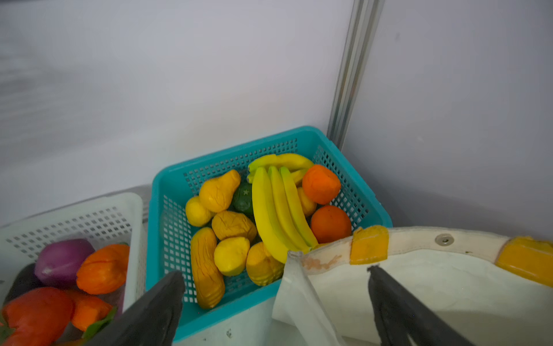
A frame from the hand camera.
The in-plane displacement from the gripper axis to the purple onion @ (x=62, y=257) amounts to 12.9 inches to the left and 6.6 inches down.
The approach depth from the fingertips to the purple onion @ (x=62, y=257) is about 6.0 inches.
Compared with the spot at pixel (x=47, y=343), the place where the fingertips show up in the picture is higher.
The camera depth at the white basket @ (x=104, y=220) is 13.6 inches.
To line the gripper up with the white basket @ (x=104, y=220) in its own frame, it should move 11.7 inches to the left and 5.8 inches down.
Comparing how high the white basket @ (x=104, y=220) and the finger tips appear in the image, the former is higher.
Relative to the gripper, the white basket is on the left.
